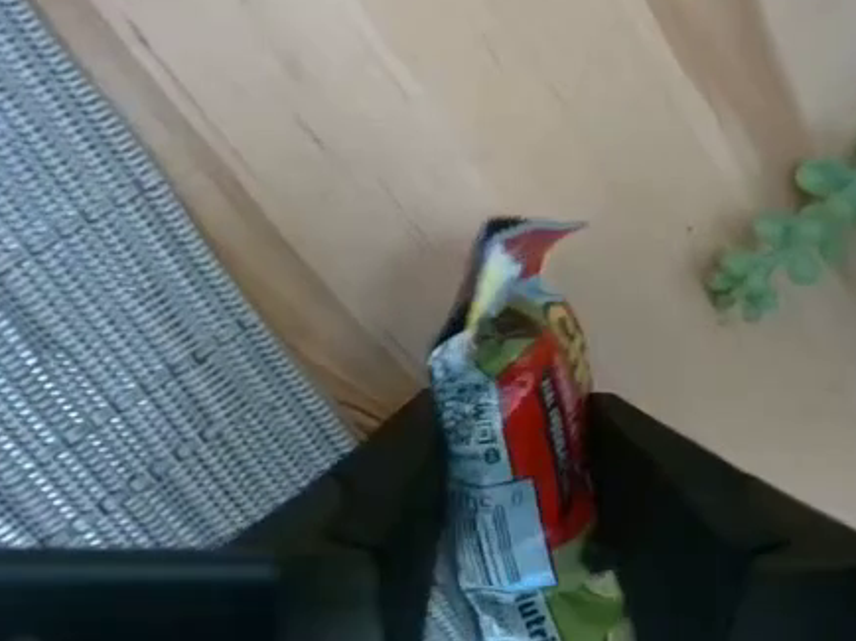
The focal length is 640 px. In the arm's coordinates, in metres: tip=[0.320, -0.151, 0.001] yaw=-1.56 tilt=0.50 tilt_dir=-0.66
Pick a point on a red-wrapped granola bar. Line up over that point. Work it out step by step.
Red-wrapped granola bar: at (513, 450)
Spot straight below the gripper: (527, 427)
Gap right in the picture ~ -0.011 m
Gap up in the picture ~ -0.001 m
Picture right, in the arm's axes = (cos(yaw), sin(yaw)) = (cos(-1.56), sin(-1.56)) = (0.011, -1.000)
Picture up, in the arm's axes = (-sin(yaw), cos(yaw)) = (1.000, 0.011)
Move = gap right * picture right + gap up * picture up = -0.011 * (0.011, -1.000) + (-0.001) * (1.000, 0.011) = (-0.001, 0.011) m
Target = tip + move = (0.320, -0.151) + (-0.001, 0.011) = (0.319, -0.140) m
Distance to move = sqrt((-0.001)**2 + 0.011**2) = 0.011 m
Already lined up (within 0.02 m)? 0.011 < 0.02, so yes
